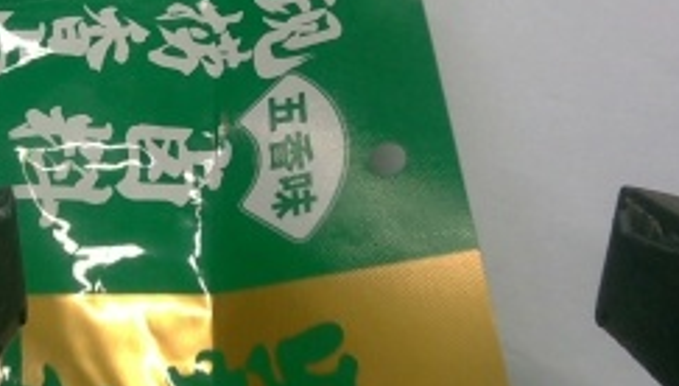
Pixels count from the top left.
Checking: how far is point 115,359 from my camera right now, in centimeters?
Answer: Around 11.6 cm.
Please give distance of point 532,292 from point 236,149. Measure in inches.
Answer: It comes to 2.9 in.
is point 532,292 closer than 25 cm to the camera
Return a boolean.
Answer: true
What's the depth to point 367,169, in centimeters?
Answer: About 12.8 cm from the camera.
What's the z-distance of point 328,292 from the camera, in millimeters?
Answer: It's 118 mm away.
